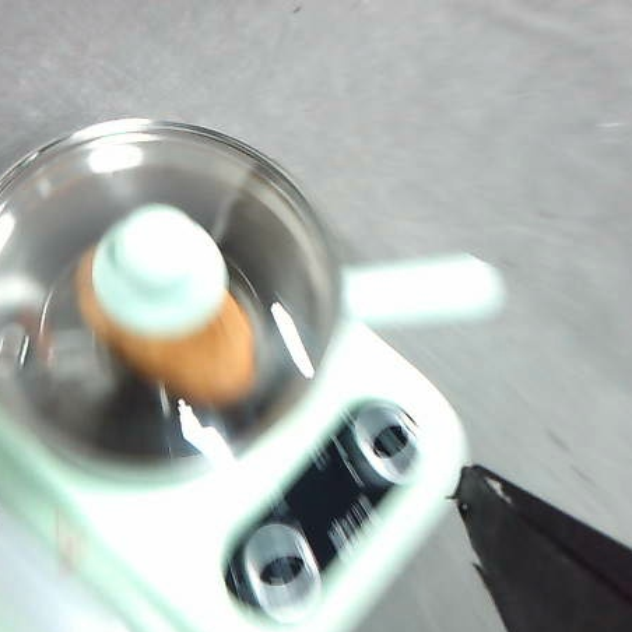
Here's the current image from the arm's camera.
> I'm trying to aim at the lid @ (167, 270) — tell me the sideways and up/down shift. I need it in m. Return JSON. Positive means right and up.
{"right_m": -0.022, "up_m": 0.015}
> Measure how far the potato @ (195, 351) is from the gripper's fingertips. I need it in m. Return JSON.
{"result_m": 0.139}
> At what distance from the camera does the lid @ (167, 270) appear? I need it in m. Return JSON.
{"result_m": 0.221}
